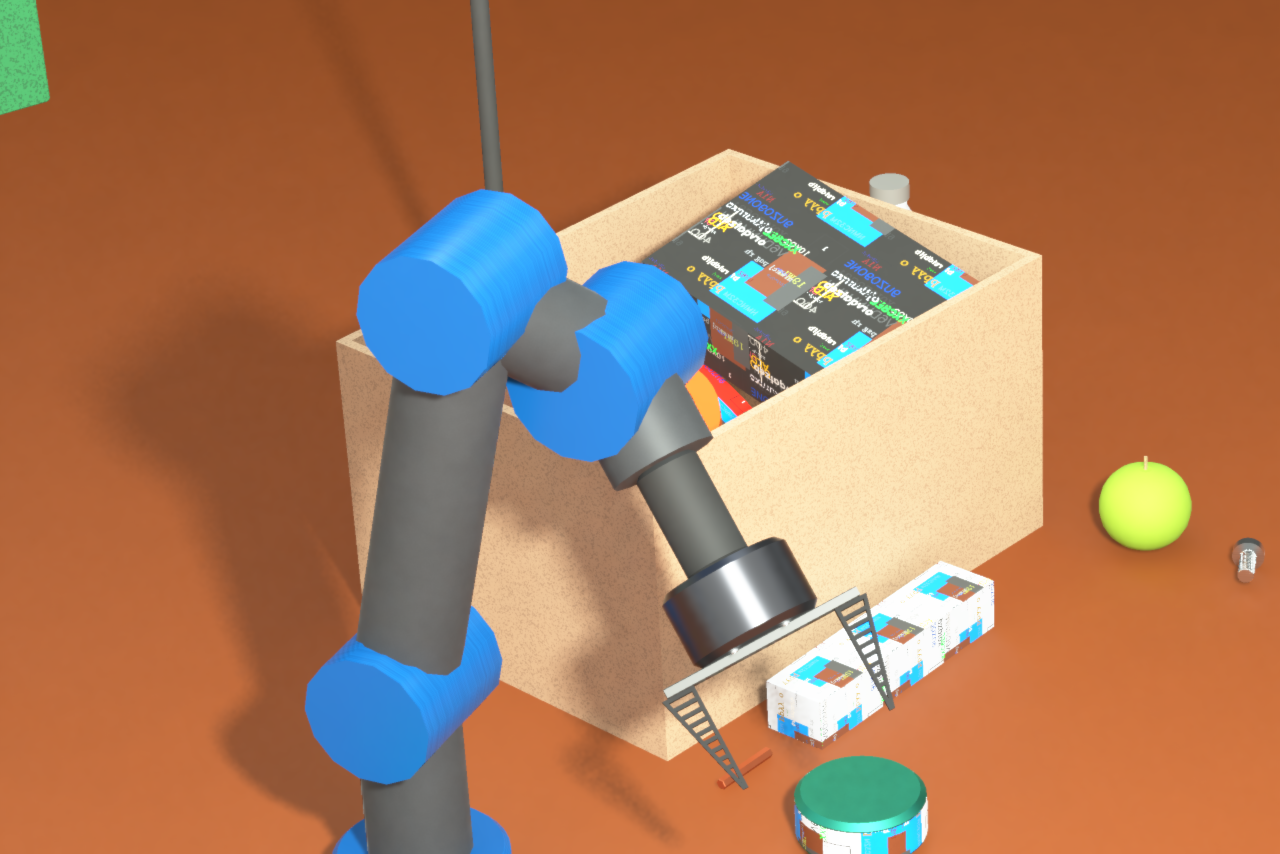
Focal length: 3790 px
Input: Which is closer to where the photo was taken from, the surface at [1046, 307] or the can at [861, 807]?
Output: the can at [861, 807]
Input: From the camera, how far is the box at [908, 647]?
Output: roughly 2.57 metres
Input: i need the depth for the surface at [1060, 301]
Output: roughly 3.09 metres
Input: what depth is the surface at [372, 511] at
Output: roughly 2.66 metres
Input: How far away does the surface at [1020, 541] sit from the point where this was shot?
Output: roughly 2.75 metres
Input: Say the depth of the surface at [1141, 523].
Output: roughly 2.70 metres
